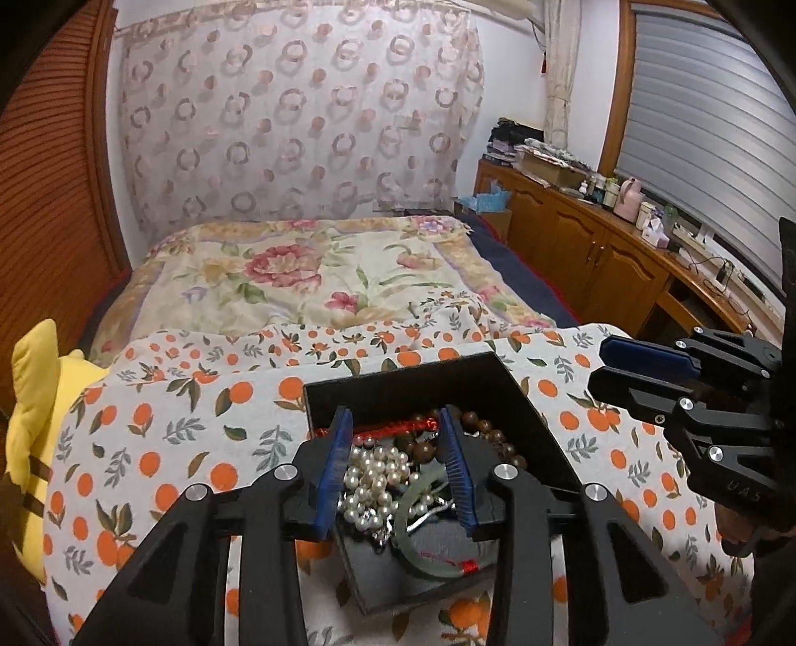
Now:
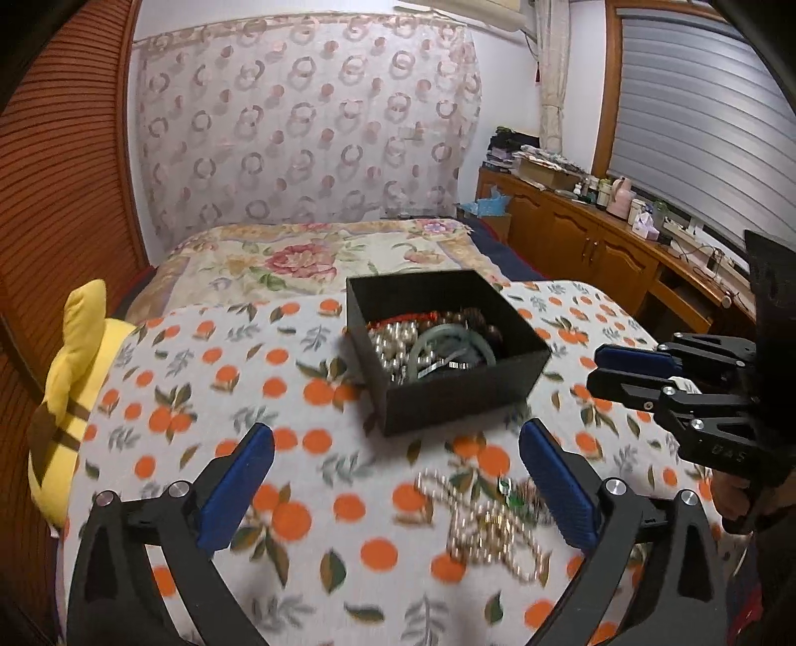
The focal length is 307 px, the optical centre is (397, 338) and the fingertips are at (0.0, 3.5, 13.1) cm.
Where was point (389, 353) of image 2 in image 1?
[368, 502]
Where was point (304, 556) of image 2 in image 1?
out of view
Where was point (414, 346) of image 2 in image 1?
[404, 495]
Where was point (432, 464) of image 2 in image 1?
[423, 638]
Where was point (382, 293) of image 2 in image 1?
[355, 398]
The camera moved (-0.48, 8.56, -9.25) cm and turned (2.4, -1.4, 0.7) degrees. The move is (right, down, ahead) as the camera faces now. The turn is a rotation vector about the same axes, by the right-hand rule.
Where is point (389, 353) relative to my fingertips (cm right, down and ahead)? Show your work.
Same point in image 1: (368, 502)
Lens distortion: too large to triangulate
Estimated depth ≈ 23.6 cm
Right of the camera = (x − centre x) × depth / focal length = (389 − 397) × 23.6 / 307 = -0.6 cm
Down from the camera = (y − centre y) × depth / focal length = (353 − 338) × 23.6 / 307 = 1.2 cm
Offset = (right, down, depth) − fingertips = (-0.6, 1.2, 23.6) − (0.0, 3.5, 13.1) = (-0.6, -2.3, 10.5) cm
Between the fingers? no
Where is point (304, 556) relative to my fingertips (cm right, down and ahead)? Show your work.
Same point in image 1: out of view, so can't triangulate
Estimated depth ≈ 13.4 cm
Right of the camera ≈ -5.2 cm
Down from the camera ≈ 12.3 cm
Offset = (right, down, depth) − fingertips = (-5.2, 12.3, 13.4) − (0.0, 3.5, 13.1) = (-5.2, 8.8, 0.3) cm
Between the fingers? no
